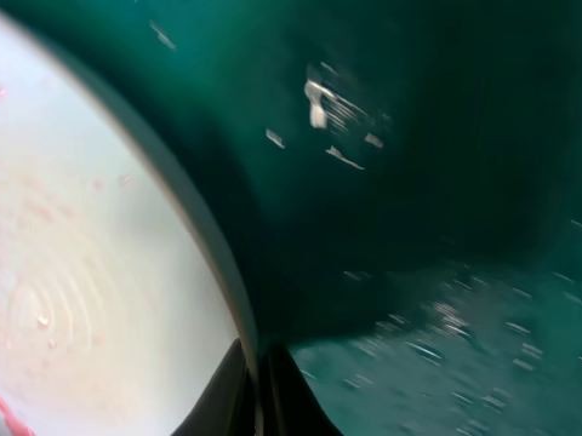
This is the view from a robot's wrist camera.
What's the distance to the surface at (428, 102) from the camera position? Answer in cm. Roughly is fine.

7 cm from the camera.

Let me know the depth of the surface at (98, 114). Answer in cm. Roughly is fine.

Maybe 9 cm.

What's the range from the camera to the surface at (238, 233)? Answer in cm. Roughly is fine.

Around 9 cm.

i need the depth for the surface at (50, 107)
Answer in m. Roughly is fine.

Depth: 0.09 m.

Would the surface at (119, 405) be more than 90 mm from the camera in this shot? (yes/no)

Yes.

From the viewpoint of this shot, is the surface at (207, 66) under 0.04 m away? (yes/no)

No.

